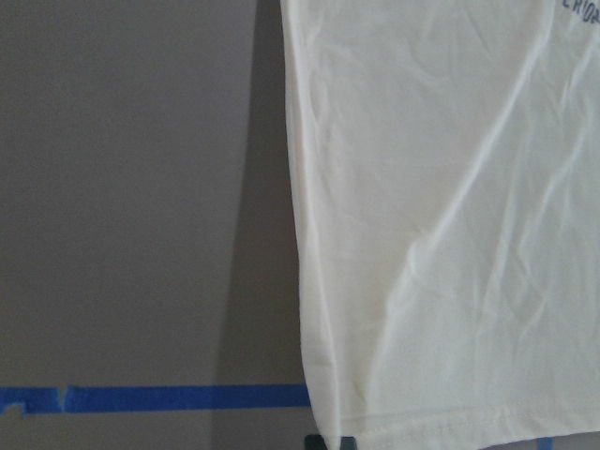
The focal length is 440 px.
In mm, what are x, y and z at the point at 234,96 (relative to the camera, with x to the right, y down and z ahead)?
(-29, -59, 195)

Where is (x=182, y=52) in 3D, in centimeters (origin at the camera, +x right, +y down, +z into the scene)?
(-5.1, -7.6, 18.9)

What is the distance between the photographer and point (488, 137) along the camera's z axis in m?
0.237

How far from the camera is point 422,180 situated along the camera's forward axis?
224 millimetres

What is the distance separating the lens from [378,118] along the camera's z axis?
220 millimetres

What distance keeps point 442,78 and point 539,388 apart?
181 millimetres

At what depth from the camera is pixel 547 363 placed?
0.247 metres

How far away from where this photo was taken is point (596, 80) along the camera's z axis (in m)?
0.254

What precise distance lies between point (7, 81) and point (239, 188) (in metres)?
0.100

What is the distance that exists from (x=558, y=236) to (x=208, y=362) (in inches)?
8.08

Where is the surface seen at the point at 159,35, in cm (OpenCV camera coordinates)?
(-6.0, -8.3, 18.7)

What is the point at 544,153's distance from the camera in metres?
0.250

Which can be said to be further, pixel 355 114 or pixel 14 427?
pixel 355 114

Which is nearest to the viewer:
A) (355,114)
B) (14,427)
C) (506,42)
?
(14,427)

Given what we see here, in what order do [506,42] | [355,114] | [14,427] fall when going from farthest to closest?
[506,42]
[355,114]
[14,427]

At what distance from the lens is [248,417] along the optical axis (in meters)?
0.192

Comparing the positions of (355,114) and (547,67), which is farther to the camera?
(547,67)

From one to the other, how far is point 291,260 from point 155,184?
0.223 feet

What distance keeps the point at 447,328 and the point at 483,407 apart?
0.049 metres

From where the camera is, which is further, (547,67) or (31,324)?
(547,67)

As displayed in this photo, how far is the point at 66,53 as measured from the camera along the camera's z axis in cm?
17.7

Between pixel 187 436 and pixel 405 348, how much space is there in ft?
0.357

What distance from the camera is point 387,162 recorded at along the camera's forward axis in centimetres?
21.9
